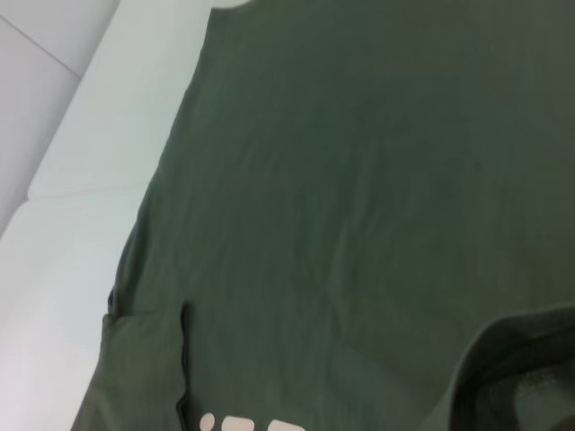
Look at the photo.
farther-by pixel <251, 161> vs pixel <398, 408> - 19.9 cm.
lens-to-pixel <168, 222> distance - 54.1 cm.
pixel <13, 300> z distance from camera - 66.7 cm.
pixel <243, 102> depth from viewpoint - 56.8 cm.
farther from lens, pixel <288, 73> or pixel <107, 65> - Pixel <107, 65>.
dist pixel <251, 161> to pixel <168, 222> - 10.6 cm.
